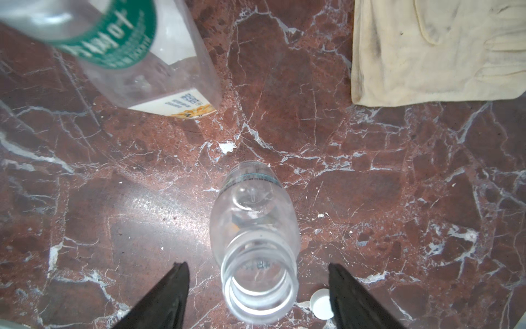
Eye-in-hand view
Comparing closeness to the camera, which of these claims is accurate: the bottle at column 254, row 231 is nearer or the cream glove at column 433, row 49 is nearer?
the bottle is nearer

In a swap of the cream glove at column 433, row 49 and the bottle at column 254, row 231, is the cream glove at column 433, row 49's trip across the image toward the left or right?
left

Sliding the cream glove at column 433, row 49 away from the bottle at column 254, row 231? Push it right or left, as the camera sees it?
right

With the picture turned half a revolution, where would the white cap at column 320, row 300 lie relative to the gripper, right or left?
left

